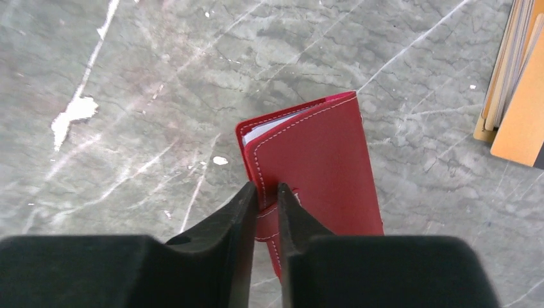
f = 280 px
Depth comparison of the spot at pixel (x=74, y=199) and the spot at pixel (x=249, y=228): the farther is the spot at pixel (x=74, y=199).
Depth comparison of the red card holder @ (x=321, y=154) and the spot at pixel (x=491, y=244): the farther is the spot at pixel (x=491, y=244).
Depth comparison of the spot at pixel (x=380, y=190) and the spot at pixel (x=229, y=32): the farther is the spot at pixel (x=380, y=190).
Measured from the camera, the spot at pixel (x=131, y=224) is 169mm away.
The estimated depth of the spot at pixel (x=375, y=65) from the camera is 171mm.
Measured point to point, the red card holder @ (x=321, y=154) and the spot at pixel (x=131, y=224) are 122mm apart.
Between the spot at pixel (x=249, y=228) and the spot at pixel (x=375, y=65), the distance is 126mm.
